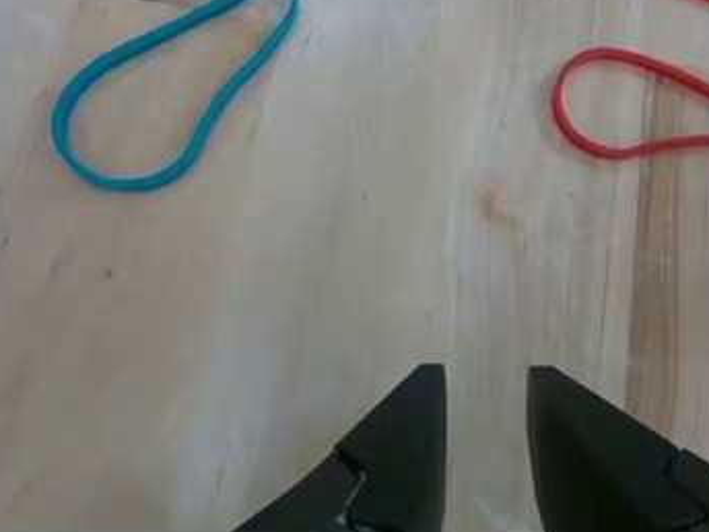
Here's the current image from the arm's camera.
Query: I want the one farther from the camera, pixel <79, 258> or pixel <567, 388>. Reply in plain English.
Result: Pixel <79, 258>, it's more distant.
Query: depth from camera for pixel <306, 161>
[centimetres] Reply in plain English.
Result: Roughly 15 cm.
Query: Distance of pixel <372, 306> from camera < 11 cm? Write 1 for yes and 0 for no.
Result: 0
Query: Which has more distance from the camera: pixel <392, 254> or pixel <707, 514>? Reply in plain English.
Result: Farther: pixel <392, 254>
